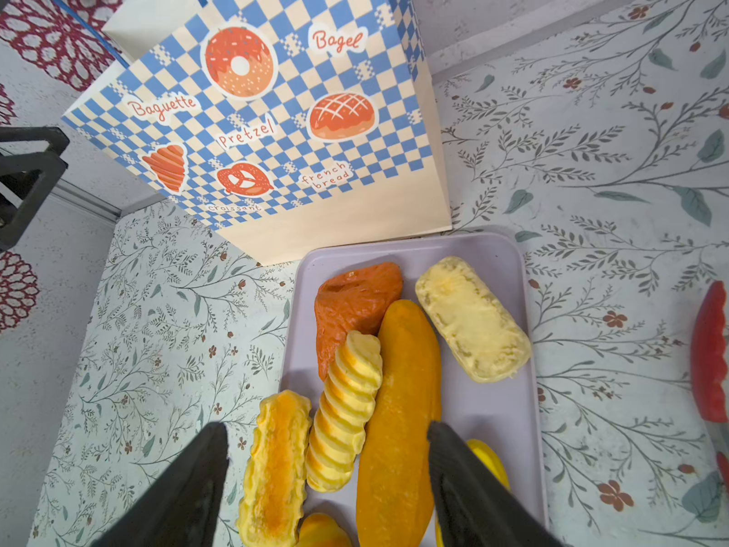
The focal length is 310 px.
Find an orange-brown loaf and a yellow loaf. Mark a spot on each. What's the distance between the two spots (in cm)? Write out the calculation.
Orange-brown loaf: pixel (356, 297), depth: about 33.6 cm
Yellow loaf: pixel (353, 380), depth: about 26.9 cm
Offset in the image plane: about 6.3 cm
Depth offset = 33.6 - 26.9 = 6.7 cm
Distance = sqrt(offset in the image plane^2 + depth offset^2) = sqrt(6.3^2 + 6.7^2) = 9.2 cm
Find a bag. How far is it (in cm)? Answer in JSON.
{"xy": [271, 116], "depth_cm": 24.0}
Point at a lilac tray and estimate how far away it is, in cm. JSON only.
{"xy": [490, 413], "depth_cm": 27.9}
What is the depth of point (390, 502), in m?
0.245
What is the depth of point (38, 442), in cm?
62.2
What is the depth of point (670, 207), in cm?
26.9
